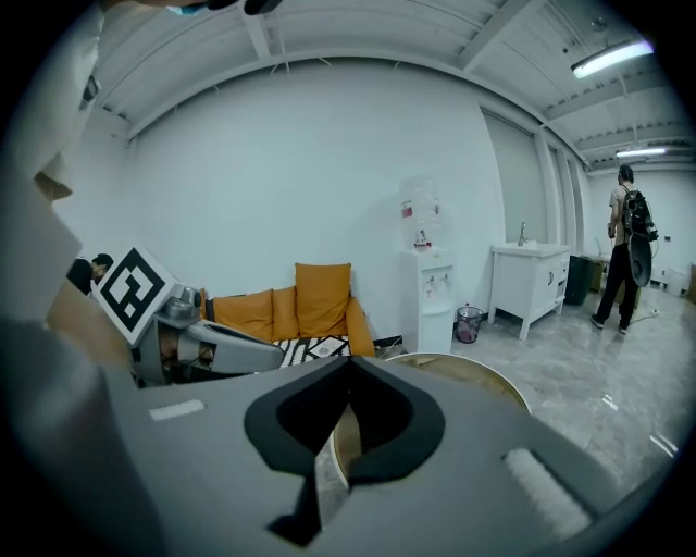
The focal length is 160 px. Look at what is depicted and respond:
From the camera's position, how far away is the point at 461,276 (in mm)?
1263

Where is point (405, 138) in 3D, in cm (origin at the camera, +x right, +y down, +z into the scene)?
(42.8, -107.2, 102.8)

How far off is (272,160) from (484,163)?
183.8 centimetres

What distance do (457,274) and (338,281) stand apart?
100.7 centimetres

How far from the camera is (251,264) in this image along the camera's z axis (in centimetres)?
111.1

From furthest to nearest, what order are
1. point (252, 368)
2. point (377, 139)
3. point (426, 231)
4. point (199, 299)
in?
1. point (377, 139)
2. point (426, 231)
3. point (199, 299)
4. point (252, 368)

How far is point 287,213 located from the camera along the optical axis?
1075 mm

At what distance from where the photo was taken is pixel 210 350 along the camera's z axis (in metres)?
0.106

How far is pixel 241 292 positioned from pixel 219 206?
696 mm

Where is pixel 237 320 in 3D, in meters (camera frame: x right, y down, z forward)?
(-0.755, 0.300, 0.954)

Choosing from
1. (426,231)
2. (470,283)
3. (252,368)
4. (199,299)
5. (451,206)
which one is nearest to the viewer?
(252,368)

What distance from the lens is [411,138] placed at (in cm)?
103.0

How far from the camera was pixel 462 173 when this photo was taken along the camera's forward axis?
110.4 centimetres

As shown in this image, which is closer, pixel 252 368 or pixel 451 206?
pixel 252 368

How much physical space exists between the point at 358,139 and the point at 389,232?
2.439 feet

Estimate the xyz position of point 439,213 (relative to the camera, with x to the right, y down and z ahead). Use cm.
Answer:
(56.3, -38.9, 92.2)

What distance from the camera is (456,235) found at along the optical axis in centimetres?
119.5

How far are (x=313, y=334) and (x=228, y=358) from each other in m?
0.916

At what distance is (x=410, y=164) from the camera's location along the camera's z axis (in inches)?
42.26

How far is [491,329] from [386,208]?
1.478m

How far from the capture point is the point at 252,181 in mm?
1006

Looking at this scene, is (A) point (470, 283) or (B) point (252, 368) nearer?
(B) point (252, 368)
